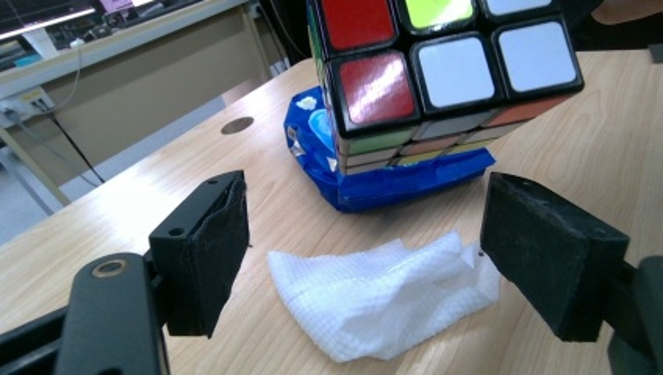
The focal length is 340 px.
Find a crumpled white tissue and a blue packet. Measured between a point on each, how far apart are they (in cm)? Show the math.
Crumpled white tissue: pixel (383, 291), depth ≈ 17.0 cm
Blue packet: pixel (407, 183), depth ≈ 23.8 cm
Difference in the image plane ≈ 6.1 cm
Depth difference = 23.8 - 17.0 = 6.8 cm
Distance = √(difference in the image plane² + depth difference²) = √(6.1² + 6.8²) = 9.1 cm
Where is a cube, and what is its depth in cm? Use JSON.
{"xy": [438, 71], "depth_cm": 9.2}
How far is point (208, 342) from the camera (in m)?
0.210
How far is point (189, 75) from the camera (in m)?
1.607
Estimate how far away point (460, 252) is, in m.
0.185
